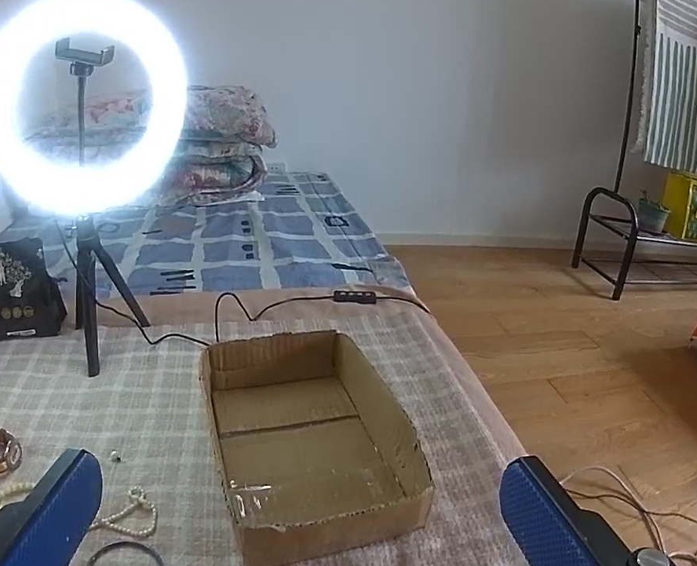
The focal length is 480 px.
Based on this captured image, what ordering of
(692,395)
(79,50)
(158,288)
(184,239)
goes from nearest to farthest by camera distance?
(79,50)
(158,288)
(184,239)
(692,395)

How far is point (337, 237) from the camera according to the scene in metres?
1.132

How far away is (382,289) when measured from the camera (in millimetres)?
830

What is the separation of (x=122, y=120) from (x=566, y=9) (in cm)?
181.3

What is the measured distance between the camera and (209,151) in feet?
4.061

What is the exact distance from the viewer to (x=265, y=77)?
1.635 metres

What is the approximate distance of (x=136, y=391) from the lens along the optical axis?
525 millimetres

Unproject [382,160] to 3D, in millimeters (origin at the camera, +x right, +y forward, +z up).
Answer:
(140, 1863, 482)

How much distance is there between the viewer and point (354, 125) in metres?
1.782

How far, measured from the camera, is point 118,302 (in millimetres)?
718

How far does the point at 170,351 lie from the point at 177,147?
78.6cm

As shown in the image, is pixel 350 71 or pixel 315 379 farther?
pixel 350 71

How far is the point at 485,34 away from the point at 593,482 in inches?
64.36

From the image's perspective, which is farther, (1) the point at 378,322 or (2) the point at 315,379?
(1) the point at 378,322

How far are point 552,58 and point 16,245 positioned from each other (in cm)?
203.9

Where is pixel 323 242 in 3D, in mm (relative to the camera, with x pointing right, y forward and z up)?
(-55, 1088, 92)

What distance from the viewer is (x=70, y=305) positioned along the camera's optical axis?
703 millimetres
